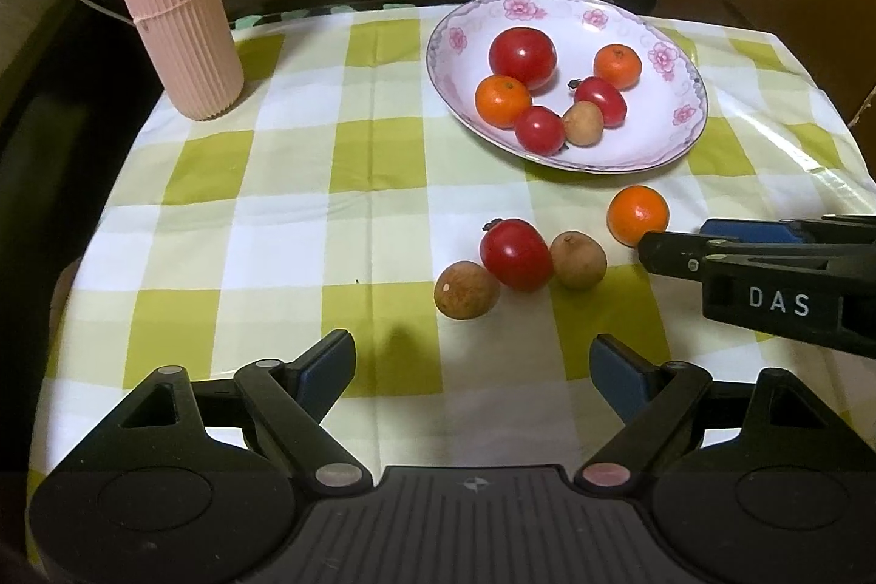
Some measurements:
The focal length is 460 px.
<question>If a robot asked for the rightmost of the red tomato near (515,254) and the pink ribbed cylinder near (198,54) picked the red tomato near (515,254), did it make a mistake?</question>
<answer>no</answer>
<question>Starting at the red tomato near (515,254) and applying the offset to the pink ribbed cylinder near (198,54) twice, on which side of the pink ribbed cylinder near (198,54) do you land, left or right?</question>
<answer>left</answer>
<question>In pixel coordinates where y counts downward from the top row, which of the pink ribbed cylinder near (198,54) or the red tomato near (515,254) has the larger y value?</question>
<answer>the red tomato</answer>
